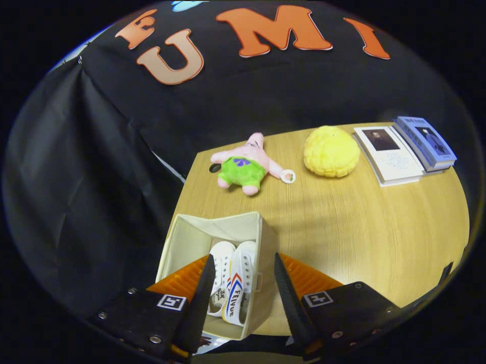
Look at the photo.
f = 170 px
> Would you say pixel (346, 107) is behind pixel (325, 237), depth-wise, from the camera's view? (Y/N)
Y
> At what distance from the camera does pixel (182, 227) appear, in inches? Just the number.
15.6
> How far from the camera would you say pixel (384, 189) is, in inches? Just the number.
14.3
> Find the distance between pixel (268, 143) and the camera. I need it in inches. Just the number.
26.8
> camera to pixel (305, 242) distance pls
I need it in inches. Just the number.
15.1
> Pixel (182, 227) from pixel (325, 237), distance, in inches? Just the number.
14.8
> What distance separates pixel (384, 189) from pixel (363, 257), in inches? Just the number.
9.5
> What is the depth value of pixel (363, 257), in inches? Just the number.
11.3
